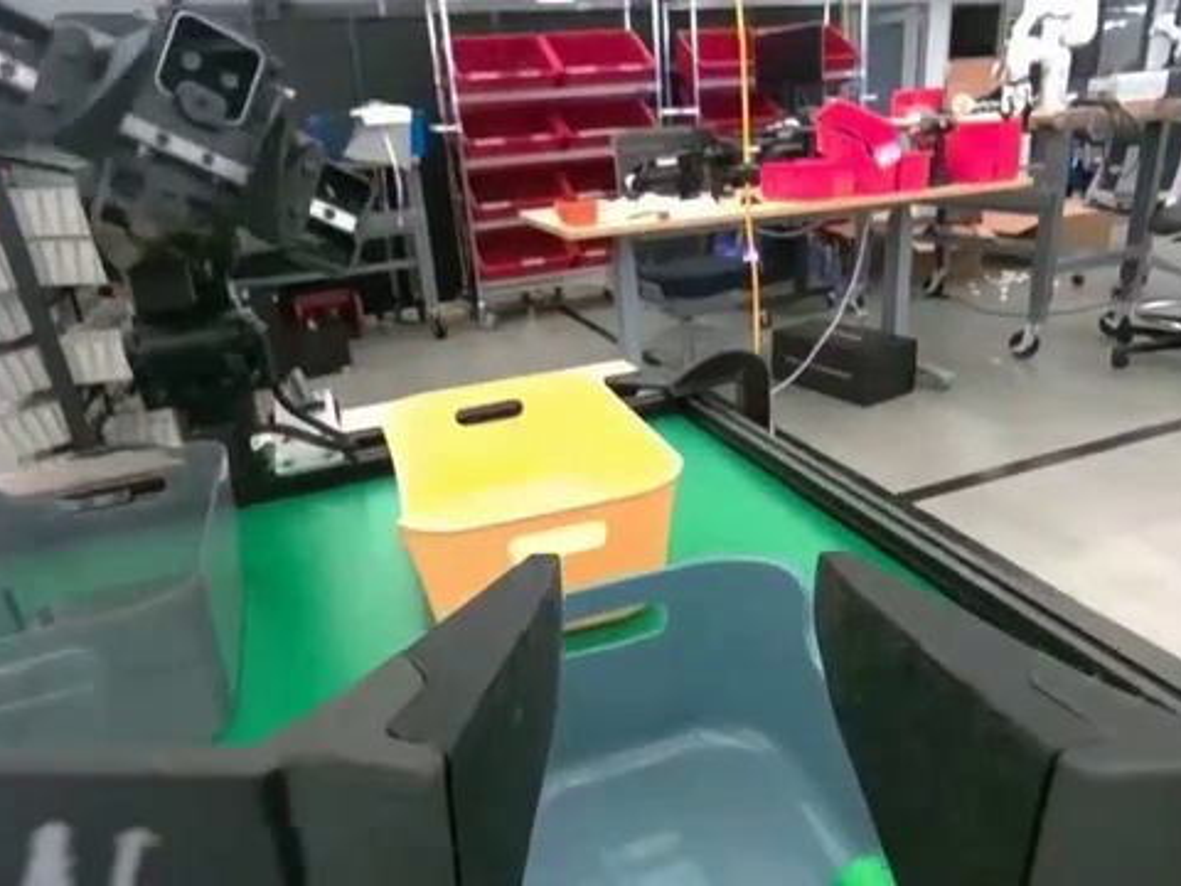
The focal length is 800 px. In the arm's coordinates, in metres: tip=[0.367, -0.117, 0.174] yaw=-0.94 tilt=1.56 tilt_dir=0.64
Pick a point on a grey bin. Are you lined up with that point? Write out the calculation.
Grey bin: at (67, 643)
Going straight down, the gripper lands: below the image
Gap right in the image ≈ -0.222 m
Gap up in the image ≈ 0.151 m
Image right, in the arm's axes = (cos(yaw), sin(yaw)) = (cos(-0.94), sin(-0.94)) = (0.590, -0.808)
Image up, in the arm's axes = (-sin(yaw), cos(yaw)) = (0.808, 0.590)
Move = gap right × image right + gap up × image up = -0.222 × (0.590, -0.808) + 0.151 × (0.808, 0.590) = (-0.009, 0.268) m
New position = tip + move = (0.367, -0.117) + (-0.009, 0.268) = (0.358, 0.151) m
Distance to move = √((-0.009)² + 0.268²) = 0.268 m
Lined up (within 0.02 m)? 0.268 ≥ 0.02, so no
